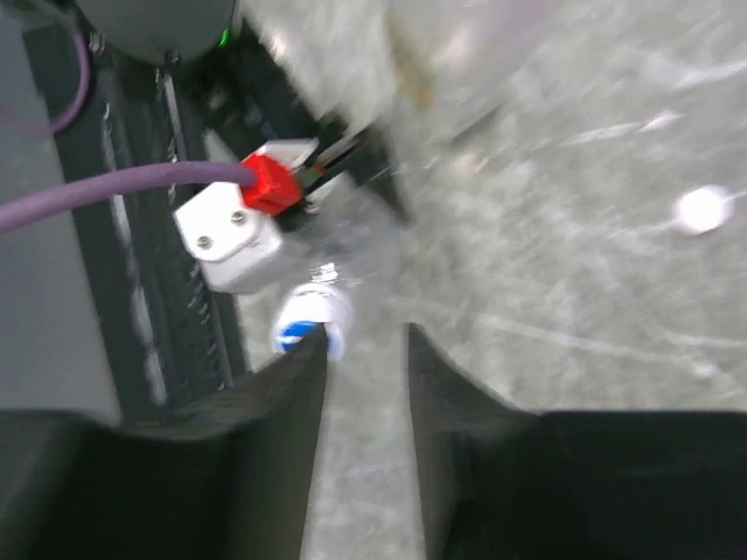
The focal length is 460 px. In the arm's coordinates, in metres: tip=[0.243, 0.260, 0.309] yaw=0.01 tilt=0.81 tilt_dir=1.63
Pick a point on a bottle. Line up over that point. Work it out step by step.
Bottle: pixel (341, 286)
Where the gripper would land: (396, 277)
Offset right in the picture ≈ -0.018 m
Offset up in the picture ≈ 0.010 m
Picture right, in the arm's axes = (cos(yaw), sin(yaw)) = (cos(0.01), sin(0.01)) = (1.000, 0.010)
Picture up, in the arm's axes = (-sin(yaw), cos(yaw)) = (-0.010, 1.000)
Move = offset right × picture right + offset up × picture up = -0.018 × (1.000, 0.010) + 0.010 × (-0.010, 1.000) = (-0.018, 0.010) m
New position = tip + move = (0.243, 0.260) + (-0.018, 0.010) = (0.225, 0.270) m
Distance to move = √((-0.018)² + 0.010²) = 0.021 m
Lined up to begin with (within 0.02 m)? 0.021 ≥ 0.02, so no
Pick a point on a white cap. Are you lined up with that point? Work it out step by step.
White cap: pixel (704, 209)
Where the gripper would land: (396, 277)
Offset right in the picture ≈ 0.272 m
Offset up in the picture ≈ 0.062 m
Picture right, in the arm's axes = (cos(yaw), sin(yaw)) = (cos(0.01), sin(0.01)) = (1.000, 0.010)
Picture up, in the arm's axes = (-sin(yaw), cos(yaw)) = (-0.010, 1.000)
Move = offset right × picture right + offset up × picture up = 0.272 × (1.000, 0.010) + 0.062 × (-0.010, 1.000) = (0.271, 0.065) m
New position = tip + move = (0.243, 0.260) + (0.271, 0.065) = (0.514, 0.325) m
Distance to move = √(0.271² + 0.065²) = 0.279 m
Lined up (within 0.02 m)? 0.279 ≥ 0.02, so no
